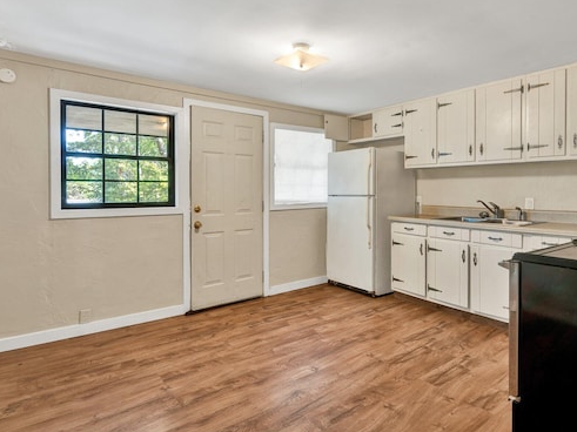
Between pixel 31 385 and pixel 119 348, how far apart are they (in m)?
0.62

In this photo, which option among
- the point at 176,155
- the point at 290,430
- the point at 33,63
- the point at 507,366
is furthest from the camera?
the point at 176,155

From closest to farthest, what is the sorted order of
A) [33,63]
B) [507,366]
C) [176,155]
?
1. [507,366]
2. [33,63]
3. [176,155]

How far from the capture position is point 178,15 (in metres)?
2.19

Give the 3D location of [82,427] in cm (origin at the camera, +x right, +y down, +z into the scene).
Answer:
(-108, 112, 202)

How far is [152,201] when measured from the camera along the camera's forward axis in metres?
3.58

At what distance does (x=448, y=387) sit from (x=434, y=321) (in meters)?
1.21

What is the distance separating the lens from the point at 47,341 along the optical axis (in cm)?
310

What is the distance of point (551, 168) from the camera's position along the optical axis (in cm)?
326

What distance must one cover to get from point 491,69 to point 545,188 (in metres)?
1.25

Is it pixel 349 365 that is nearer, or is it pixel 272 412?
pixel 272 412

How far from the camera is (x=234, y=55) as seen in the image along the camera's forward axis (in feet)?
9.21

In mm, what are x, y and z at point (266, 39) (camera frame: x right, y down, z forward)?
(-149, -1219, 2485)

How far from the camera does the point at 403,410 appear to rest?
2062mm

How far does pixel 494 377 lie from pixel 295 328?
5.29 ft

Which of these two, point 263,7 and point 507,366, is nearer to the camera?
point 263,7

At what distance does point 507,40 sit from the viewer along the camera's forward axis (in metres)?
2.40

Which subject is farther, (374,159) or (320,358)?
(374,159)

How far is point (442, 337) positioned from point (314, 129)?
9.30ft

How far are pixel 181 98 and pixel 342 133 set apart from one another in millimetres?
2157

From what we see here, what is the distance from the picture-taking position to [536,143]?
3056mm

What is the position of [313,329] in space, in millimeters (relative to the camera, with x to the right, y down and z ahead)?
(228, 1014, 3286)

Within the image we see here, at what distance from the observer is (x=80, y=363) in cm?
275
